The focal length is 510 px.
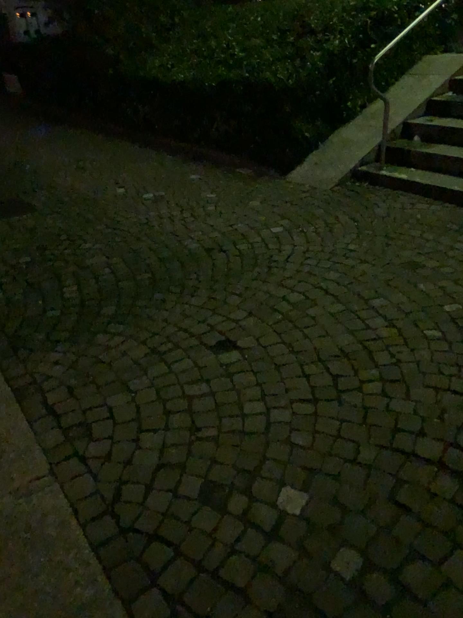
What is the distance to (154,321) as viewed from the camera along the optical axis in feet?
9.03

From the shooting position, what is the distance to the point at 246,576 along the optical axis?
4.64ft

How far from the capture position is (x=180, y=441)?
75.5 inches

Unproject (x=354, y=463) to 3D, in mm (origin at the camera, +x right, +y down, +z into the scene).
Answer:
(428, 556, 1761)

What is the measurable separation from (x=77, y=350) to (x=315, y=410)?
4.11ft

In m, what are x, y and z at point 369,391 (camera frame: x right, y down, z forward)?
(0.56, 0.36, 2.07)

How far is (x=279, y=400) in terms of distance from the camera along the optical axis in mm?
2080

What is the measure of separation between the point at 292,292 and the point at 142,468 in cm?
142

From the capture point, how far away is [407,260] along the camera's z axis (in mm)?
3168

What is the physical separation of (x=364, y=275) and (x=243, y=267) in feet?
2.44

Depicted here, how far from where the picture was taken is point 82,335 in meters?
2.69

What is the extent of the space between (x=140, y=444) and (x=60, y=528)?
41 cm

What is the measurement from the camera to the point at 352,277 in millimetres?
2992

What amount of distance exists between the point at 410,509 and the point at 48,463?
1.26 m

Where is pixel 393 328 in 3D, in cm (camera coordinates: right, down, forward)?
(78, 13, 245)

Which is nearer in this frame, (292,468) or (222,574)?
(222,574)

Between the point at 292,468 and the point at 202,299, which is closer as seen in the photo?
the point at 292,468

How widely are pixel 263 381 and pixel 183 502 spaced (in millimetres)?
683

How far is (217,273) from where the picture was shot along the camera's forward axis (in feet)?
10.5

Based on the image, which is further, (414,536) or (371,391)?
(371,391)

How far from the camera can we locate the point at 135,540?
1.55 meters

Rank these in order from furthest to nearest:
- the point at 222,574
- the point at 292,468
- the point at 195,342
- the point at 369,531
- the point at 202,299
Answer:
the point at 202,299 → the point at 195,342 → the point at 292,468 → the point at 369,531 → the point at 222,574

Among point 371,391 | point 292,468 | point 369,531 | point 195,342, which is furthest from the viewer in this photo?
point 195,342
